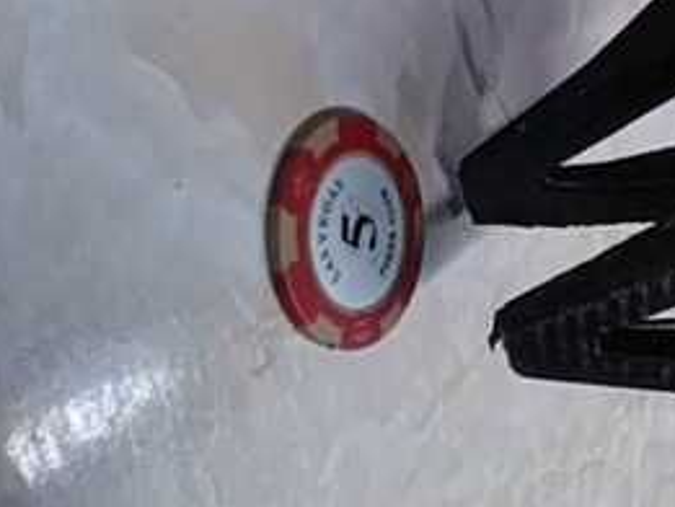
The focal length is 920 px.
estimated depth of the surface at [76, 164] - 11.3 cm.
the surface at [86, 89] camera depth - 11.4 cm.
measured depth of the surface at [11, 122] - 10.6 cm.
